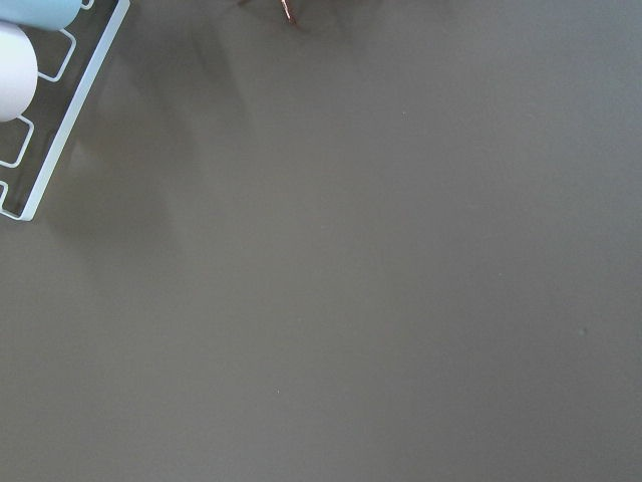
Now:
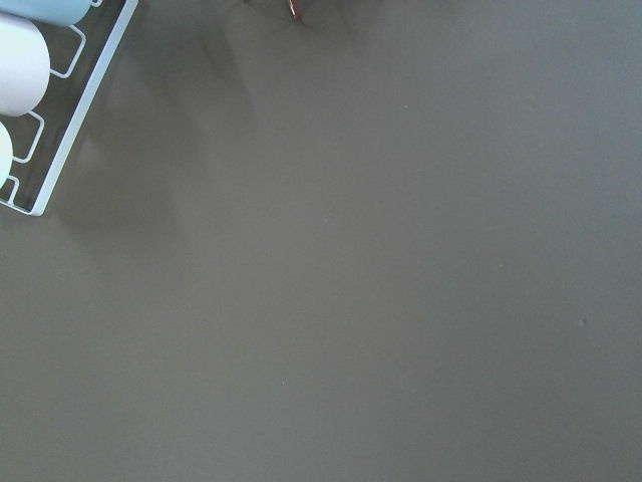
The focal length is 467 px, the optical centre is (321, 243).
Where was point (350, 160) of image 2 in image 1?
[345, 167]
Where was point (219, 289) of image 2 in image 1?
[211, 297]
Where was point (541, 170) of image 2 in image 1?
[538, 179]
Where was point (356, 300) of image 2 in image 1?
[349, 309]
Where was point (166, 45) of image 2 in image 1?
[158, 47]
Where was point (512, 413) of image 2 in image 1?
[505, 424]
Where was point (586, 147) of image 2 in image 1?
[584, 156]
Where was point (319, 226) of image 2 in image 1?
[313, 234]
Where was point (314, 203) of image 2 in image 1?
[308, 210]
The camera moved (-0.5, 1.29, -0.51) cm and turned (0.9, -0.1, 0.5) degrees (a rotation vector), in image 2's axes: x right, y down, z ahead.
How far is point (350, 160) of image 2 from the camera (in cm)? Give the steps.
Match in image 1: (345, 167)
Lens distortion: small
Corrected for the turn = (345, 167) rotated by (-0.9, 0.1, -0.5) degrees = (345, 174)
Disparity in y = 174 − 160 = 14 px
Pixels from centre = 174 − 243 = -69 px
Depth = (focal length × move down − pixels from centre × move ahead) ÷ disparity = (467 × 1.29 − (-69) × (-0.51)) ÷ 14 = (602.43 − 35.19) ÷ 14 = 567.24 ÷ 14 = 40.5 cm
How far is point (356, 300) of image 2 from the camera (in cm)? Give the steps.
Match in image 1: (349, 309)
Lens distortion: small
Corrected for the turn = (349, 309) rotated by (-0.9, 0.1, -0.5) degrees = (350, 316)
Disparity in y = 316 − 300 = 16 px
Pixels from centre = 316 − 243 = 73 px
Depth = (focal length × move down − pixels from centre × move ahead) ÷ disparity = (467 × 1.29 − 73 × (-0.51)) ÷ 16 = (602.43 − (-37.23)) ÷ 16 = 639.66 ÷ 16 = 40.0 cm
